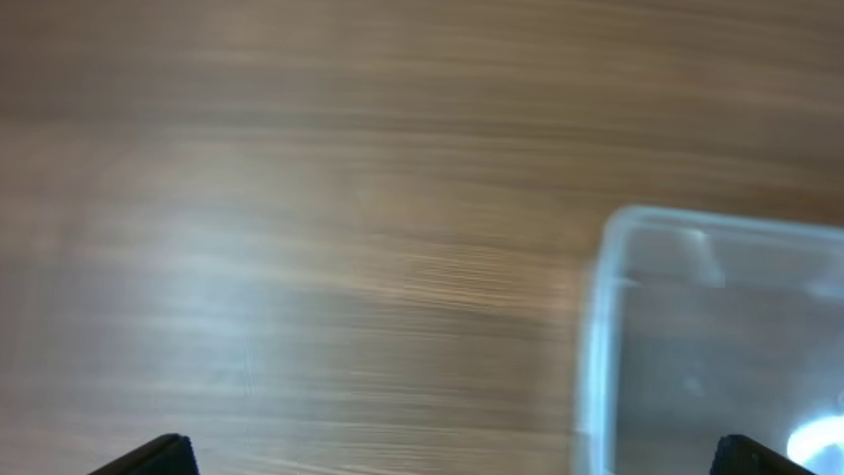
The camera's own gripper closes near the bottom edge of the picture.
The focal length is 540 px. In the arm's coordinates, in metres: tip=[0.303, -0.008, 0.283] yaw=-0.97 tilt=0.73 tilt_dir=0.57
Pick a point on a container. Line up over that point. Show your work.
Container: pixel (794, 335)
Going straight down, the gripper lands at: (445, 431)
Error right in the picture ≈ 0.264 m
Error up in the picture ≈ 0.072 m
Picture right, in the arm's axes = (cos(yaw), sin(yaw)) = (cos(-0.97), sin(-0.97)) = (0.565, -0.825)
Picture up, in the arm's axes = (-sin(yaw), cos(yaw)) = (0.825, 0.565)
Move = error right × picture right + error up × picture up = 0.264 × (0.565, -0.825) + 0.072 × (0.825, 0.565) = (0.209, -0.177) m
Target = tip + move = (0.303, -0.008) + (0.209, -0.177) = (0.512, -0.185) m
Distance to move = √(0.209² + (-0.177)²) = 0.274 m
Lined up before moving (within 0.02 m)? 0.274 ≥ 0.02, so no
